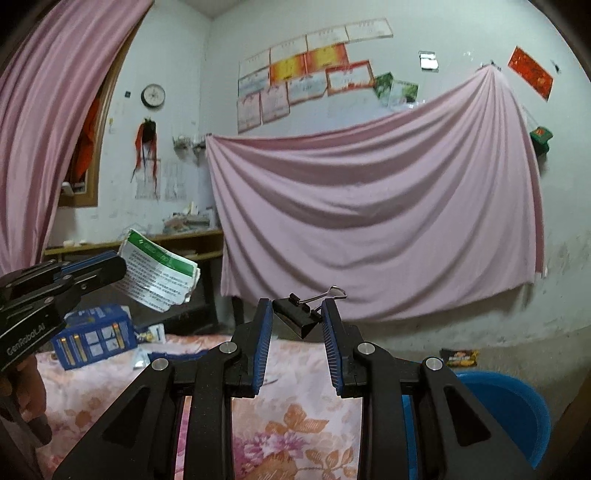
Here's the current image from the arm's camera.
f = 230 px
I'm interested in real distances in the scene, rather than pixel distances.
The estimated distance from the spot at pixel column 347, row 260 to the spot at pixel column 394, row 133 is 25 inches.
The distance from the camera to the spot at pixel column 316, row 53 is 40 inches.
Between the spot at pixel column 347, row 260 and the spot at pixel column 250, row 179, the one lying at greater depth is the spot at pixel column 250, row 179.
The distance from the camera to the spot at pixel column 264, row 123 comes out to 48 inches.
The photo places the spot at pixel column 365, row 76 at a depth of 36 inches.
